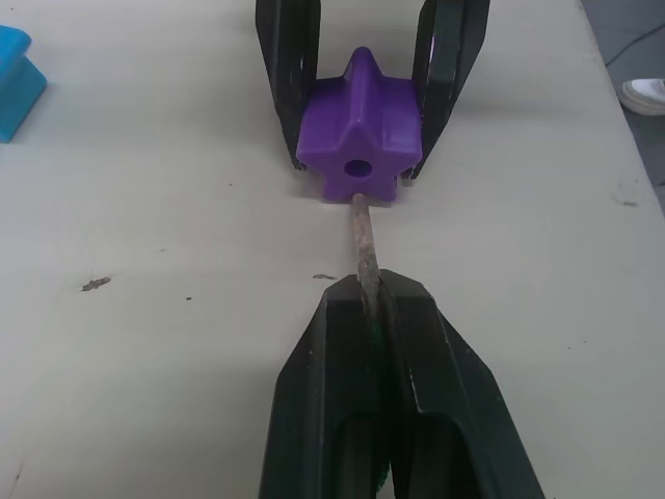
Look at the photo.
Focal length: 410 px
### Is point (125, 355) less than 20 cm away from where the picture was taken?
yep

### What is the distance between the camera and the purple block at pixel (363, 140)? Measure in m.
The camera is 0.101 m from the purple block at pixel (363, 140).

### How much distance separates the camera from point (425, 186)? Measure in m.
Approximately 0.126 m.

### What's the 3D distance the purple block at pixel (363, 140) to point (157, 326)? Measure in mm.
That's roughly 70 mm.

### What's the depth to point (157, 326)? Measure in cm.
Looks like 10.3 cm.

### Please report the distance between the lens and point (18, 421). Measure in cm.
Point (18, 421) sits about 9.3 cm away.

